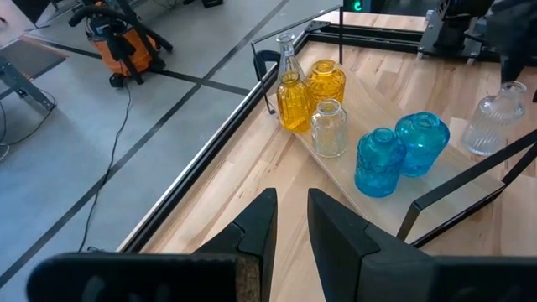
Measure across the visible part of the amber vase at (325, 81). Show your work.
Real span ≈ 6.8 cm
Opposite edges: (306, 84), (345, 80)
Span in the image = √((345 − 306)² + (84 − 80)²) = 39 px
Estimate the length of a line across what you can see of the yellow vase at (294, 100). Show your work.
Real span ≈ 6.5 cm
Opposite edges: (277, 104), (312, 98)
Span in the image = √((312 − 277)² + (104 − 98)²) = 36 px
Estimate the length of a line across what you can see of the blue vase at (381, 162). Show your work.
Real span ≈ 5.7 cm
Opposite edges: (357, 160), (401, 164)
Span in the image = √((401 − 357)² + (164 − 160)²) = 44 px
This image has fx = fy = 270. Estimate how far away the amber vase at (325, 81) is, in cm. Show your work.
Distance = focal length × real span ÷ span in the image = 270 × 6.8 ÷ 39 = 47.1 cm
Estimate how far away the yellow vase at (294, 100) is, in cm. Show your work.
Distance = focal length × real span ÷ span in the image = 270 × 6.5 ÷ 36 = 48.8 cm
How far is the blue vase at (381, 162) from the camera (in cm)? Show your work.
Distance = focal length × real span ÷ span in the image = 270 × 5.7 ÷ 44 = 35.0 cm
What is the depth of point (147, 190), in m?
1.663
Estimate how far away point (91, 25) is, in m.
2.139
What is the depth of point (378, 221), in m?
0.390
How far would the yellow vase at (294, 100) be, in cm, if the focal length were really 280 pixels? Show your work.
Distance = focal length × real span ÷ span in the image = 280 × 6.5 ÷ 36 = 50.6 cm
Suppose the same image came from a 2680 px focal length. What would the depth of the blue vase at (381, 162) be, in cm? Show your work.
Distance = focal length × real span ÷ span in the image = 2680 × 5.7 ÷ 44 = 347.2 cm
